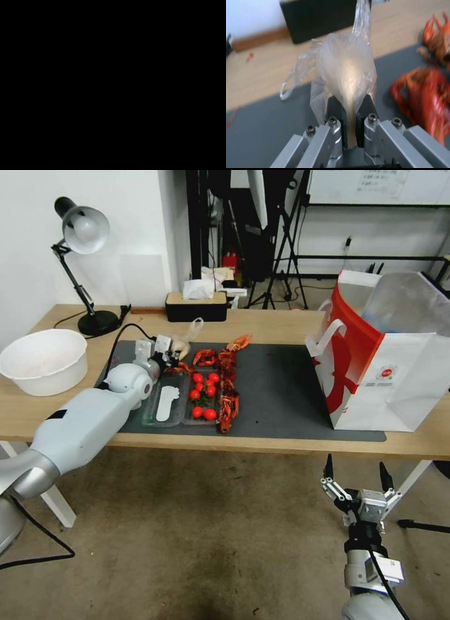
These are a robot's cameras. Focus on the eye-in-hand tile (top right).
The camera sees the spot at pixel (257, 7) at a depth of 28.6 centimetres.
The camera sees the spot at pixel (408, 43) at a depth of 22.3 centimetres.
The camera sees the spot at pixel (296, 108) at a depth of 16.2 centimetres.
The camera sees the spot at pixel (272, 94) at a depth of 19.0 centimetres.
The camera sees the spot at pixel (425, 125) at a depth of 10.0 centimetres.
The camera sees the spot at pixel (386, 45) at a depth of 23.0 centimetres.
